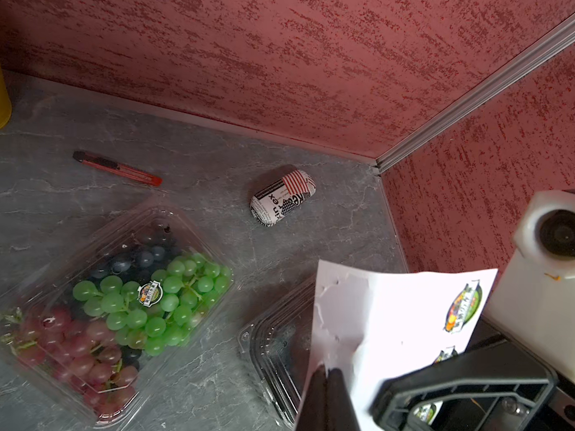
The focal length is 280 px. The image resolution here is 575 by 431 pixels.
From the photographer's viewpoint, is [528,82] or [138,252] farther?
[528,82]

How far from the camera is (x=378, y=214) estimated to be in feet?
2.406

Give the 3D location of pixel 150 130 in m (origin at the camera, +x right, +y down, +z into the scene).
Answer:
(-0.210, -0.126, 0.486)

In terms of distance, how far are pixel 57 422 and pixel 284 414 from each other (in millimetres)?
234

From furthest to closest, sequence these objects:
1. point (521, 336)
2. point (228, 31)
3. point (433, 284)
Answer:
point (228, 31) → point (521, 336) → point (433, 284)

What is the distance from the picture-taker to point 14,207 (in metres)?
0.365

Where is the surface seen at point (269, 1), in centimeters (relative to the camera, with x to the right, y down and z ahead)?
(-2.0, -26.2, 38.4)

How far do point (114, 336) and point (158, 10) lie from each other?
0.360 metres

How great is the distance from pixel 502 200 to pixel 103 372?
762 millimetres

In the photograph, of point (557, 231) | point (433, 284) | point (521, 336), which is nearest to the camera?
point (433, 284)

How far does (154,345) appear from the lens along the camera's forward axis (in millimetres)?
313

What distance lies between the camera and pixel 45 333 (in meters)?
0.296

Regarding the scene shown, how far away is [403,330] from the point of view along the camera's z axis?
90mm

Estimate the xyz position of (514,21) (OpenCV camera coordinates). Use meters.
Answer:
(0.414, -0.333, 0.469)

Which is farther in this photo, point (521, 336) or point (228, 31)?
point (228, 31)

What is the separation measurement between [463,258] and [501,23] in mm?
478

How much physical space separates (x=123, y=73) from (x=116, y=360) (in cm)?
37.2

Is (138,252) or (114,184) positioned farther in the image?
(114,184)

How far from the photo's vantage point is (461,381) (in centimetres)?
9.8

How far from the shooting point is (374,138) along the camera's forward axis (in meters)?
0.749

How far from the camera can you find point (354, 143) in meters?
0.751

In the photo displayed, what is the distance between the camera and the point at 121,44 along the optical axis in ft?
1.371

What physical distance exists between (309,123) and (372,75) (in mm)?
163
